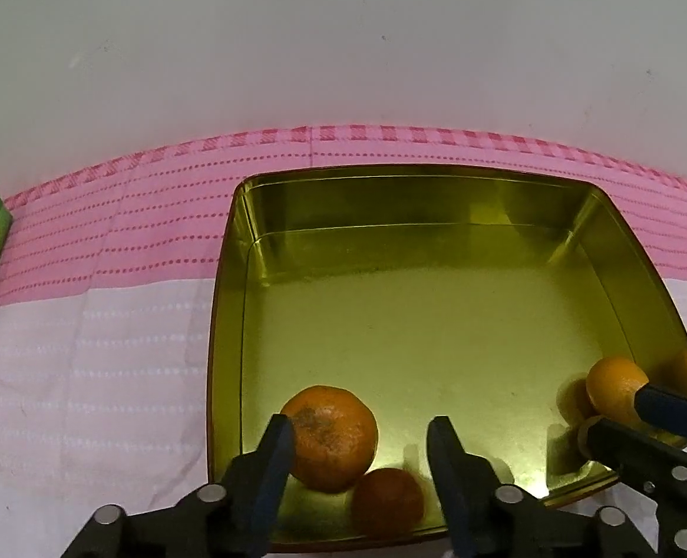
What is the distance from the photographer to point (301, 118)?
0.293m

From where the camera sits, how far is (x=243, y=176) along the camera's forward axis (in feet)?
0.859

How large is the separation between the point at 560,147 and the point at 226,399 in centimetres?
35.8

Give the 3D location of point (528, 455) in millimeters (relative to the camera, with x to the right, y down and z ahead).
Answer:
(90, 84, 145)

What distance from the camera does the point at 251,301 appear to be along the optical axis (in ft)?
0.641

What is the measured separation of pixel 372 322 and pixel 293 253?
0.216ft

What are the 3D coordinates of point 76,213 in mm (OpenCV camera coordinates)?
(-233, -66, 252)

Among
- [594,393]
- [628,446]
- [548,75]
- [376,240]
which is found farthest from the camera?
[548,75]

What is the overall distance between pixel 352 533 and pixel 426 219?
18.5 cm

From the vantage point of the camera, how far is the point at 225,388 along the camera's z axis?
0.441ft

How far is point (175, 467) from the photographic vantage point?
141mm

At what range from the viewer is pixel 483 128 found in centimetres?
30.3

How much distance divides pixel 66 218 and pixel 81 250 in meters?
0.060

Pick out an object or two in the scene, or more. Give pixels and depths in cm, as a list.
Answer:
- red fruit [387, 500]: 11.2 cm
- orange [329, 436]: 12.3 cm
- pink-clothed table [61, 378]: 16.6 cm

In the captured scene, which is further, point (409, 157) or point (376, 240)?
point (409, 157)

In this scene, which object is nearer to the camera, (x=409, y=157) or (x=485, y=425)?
(x=485, y=425)

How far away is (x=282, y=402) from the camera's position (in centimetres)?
16.3

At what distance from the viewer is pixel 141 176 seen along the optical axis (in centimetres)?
27.0
